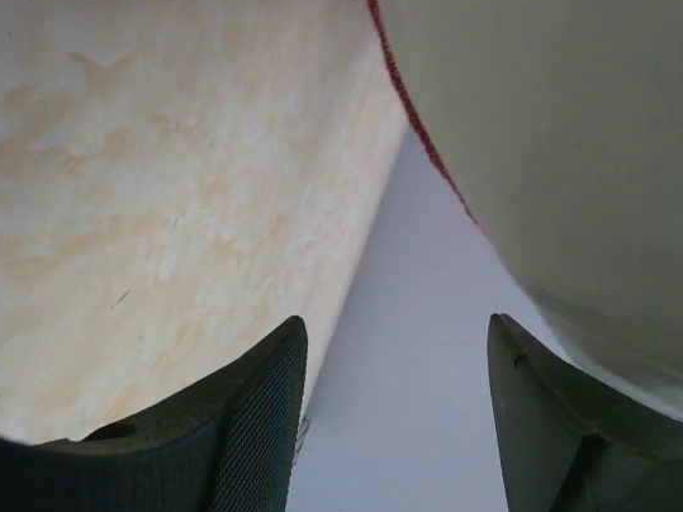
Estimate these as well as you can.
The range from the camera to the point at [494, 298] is 83 cm.
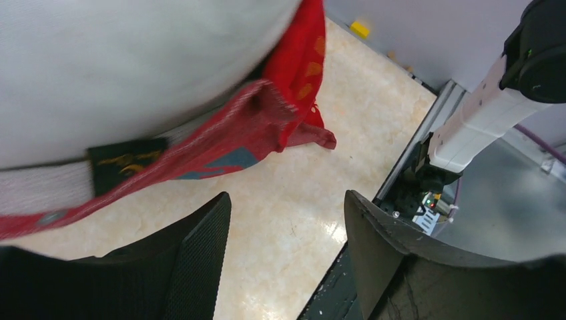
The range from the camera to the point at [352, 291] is 51 cm.
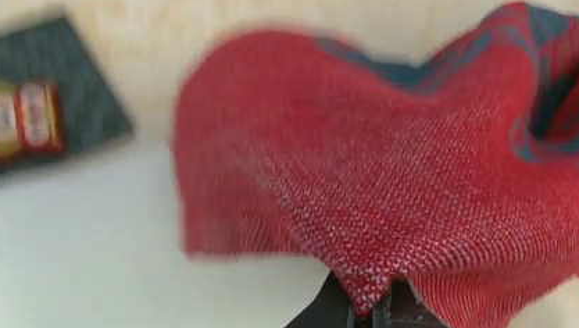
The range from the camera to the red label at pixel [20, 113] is 50 cm.
